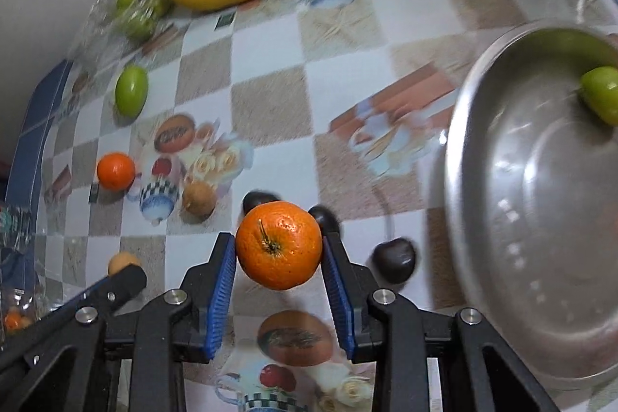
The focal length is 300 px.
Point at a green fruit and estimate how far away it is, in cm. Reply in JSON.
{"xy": [132, 82], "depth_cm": 27.7}
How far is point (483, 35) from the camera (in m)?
0.170
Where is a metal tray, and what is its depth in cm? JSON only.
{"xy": [523, 148], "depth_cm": 14.1}
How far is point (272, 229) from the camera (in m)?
0.110
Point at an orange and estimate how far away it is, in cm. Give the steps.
Pixel: (277, 237)
Edges: (241, 223), (317, 267)
Apparent span = √((317 − 241)² + (267 − 223)²) = 88 px
Physical span ≈ 3.5 cm
Distance from the camera = focal length × physical span / apparent span = 300 × 3.5 / 88 = 11.9 cm
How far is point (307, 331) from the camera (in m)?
0.168
